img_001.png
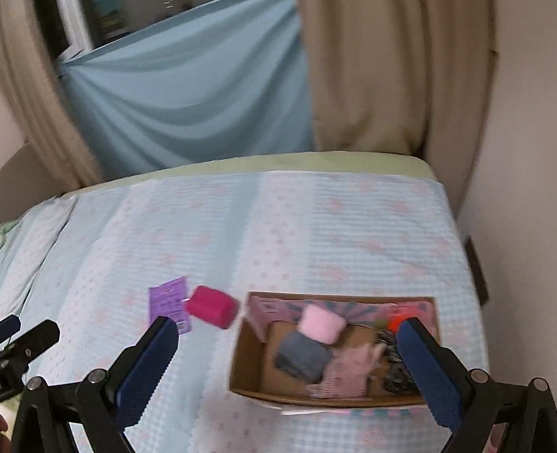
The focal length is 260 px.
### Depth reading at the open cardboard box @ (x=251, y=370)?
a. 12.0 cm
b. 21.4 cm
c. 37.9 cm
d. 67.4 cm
c

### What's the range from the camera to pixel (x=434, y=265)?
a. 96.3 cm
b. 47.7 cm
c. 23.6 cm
b

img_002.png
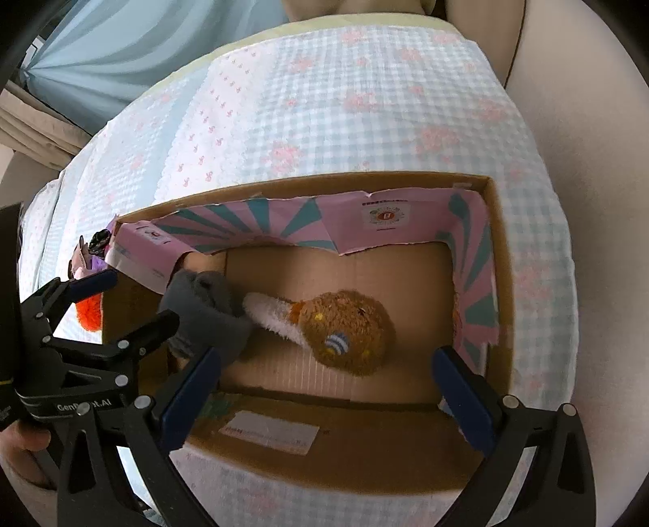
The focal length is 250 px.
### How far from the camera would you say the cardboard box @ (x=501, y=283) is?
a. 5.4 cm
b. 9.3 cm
b

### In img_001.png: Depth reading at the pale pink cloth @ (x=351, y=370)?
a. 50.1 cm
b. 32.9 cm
b

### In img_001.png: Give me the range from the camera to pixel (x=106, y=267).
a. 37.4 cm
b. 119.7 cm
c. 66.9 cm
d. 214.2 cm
c

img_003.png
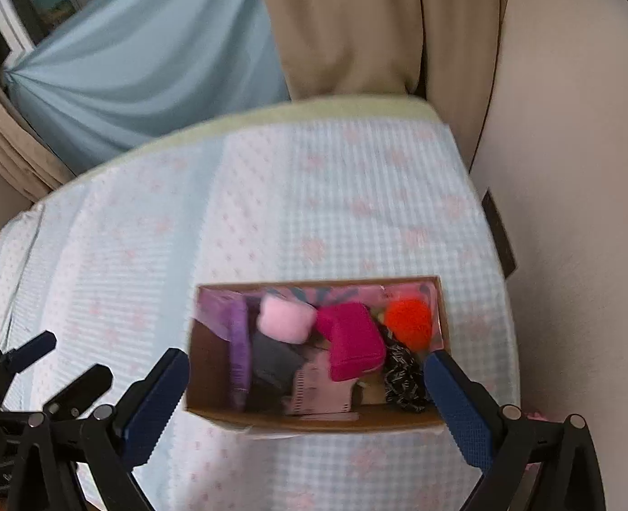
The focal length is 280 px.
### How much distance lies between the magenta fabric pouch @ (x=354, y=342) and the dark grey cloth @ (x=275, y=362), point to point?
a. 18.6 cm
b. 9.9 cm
b

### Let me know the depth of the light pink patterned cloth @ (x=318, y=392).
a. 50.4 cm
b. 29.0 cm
b

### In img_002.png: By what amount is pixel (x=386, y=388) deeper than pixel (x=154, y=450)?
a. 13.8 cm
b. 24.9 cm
a

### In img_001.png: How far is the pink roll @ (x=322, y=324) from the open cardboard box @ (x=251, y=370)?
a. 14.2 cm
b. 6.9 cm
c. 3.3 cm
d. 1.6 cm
a

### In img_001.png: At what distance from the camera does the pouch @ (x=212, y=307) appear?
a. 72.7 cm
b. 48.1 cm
b

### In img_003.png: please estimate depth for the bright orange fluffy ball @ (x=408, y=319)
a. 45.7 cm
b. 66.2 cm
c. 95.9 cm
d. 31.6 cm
d

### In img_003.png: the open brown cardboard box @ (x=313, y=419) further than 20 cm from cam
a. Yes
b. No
a

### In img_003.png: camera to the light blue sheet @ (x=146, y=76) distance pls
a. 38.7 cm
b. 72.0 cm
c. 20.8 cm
b

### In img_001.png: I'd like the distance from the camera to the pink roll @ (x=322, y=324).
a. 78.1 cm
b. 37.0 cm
b

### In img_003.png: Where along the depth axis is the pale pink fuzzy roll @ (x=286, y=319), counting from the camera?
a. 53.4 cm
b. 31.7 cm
b

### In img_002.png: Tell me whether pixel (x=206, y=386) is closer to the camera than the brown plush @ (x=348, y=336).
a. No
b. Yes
b

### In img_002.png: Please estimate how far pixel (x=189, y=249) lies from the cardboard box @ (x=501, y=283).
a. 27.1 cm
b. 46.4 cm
a

